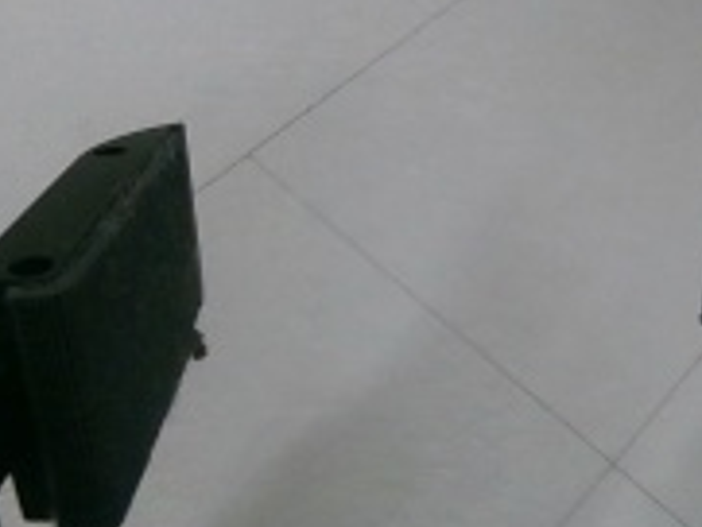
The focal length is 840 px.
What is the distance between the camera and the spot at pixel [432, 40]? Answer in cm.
19.2 centimetres or so.
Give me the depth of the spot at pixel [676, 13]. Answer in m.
Depth: 0.195 metres.
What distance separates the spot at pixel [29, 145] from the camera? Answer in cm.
The camera is 17.7 centimetres from the spot at pixel [29, 145].
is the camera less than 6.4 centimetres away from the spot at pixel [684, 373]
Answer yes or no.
no
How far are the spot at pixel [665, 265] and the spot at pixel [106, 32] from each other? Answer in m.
It comes to 0.132 metres.
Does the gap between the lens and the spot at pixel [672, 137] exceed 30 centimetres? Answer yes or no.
no
